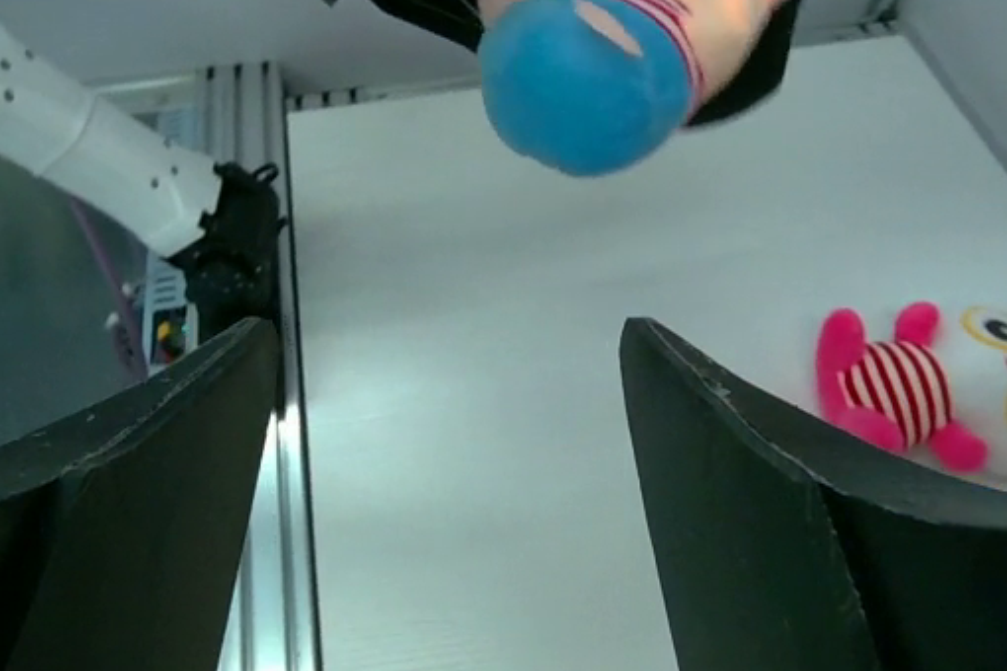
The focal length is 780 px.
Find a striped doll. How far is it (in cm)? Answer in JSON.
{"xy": [972, 389], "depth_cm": 55.8}
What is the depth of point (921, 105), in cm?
81.7
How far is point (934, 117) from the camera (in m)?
0.81
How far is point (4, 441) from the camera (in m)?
0.60
